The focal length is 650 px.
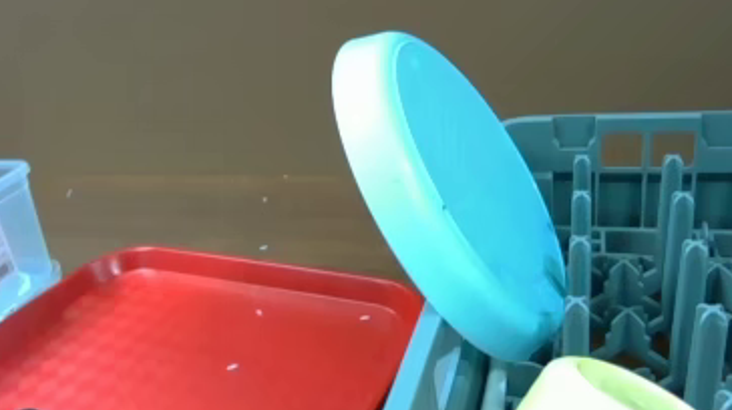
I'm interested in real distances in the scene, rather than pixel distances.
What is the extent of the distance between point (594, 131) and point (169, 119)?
0.460 meters

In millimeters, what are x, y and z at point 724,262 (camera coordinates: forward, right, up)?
(417, 230, -37)

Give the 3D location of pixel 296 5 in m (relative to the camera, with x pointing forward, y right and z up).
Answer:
(0.612, -0.065, 0.188)

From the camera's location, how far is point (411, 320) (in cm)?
42.0

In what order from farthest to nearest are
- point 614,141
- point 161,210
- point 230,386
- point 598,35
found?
point 161,210
point 598,35
point 614,141
point 230,386

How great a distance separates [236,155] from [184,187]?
6.6 centimetres

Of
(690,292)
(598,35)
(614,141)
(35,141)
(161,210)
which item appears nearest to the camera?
(690,292)

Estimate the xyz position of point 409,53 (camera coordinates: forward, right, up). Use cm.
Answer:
(31.0, 2.0, 7.2)

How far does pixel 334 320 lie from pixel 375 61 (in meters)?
0.210

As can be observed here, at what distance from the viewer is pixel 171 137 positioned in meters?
0.723

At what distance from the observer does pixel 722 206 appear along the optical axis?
0.433m

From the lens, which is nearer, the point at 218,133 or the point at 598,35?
the point at 598,35

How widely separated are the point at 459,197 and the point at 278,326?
206 millimetres

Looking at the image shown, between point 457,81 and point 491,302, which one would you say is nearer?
point 491,302

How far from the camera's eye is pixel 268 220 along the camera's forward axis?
0.601 meters

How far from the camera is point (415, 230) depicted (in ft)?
0.847

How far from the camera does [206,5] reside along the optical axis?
64.1cm

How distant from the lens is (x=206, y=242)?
1.899 ft

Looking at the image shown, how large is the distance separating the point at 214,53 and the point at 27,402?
0.382 m

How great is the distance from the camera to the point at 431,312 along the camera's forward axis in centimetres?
27.0

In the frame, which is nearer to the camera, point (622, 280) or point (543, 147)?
point (622, 280)

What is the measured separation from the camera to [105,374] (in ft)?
1.371

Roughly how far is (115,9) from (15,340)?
0.367 m
